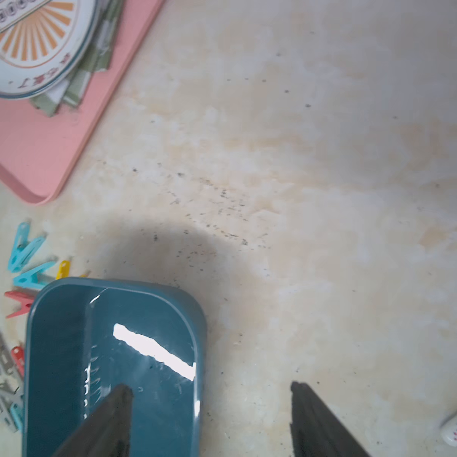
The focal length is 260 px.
> The teal clothespin at x=26, y=281, left or right of the fingertips, and how much? A rough figure will do.
226 mm left.
> Forward distance along the approach axis, fingertips to the teal clothespin at x=26, y=281? A rough figure will do.
187 mm.
